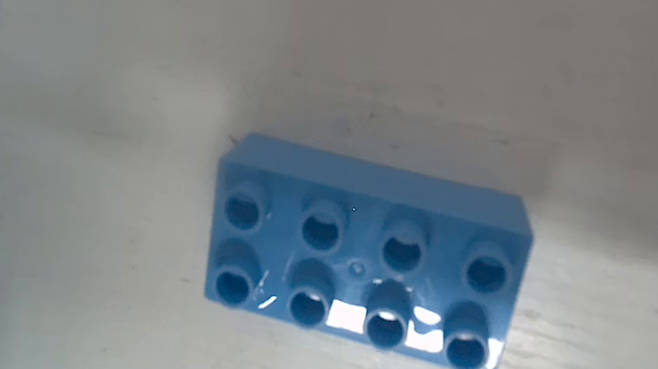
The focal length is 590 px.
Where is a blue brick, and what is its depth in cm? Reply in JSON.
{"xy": [362, 251], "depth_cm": 11.2}
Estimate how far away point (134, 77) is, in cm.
13.7
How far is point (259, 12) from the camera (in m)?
0.127
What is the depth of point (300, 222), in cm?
11.1
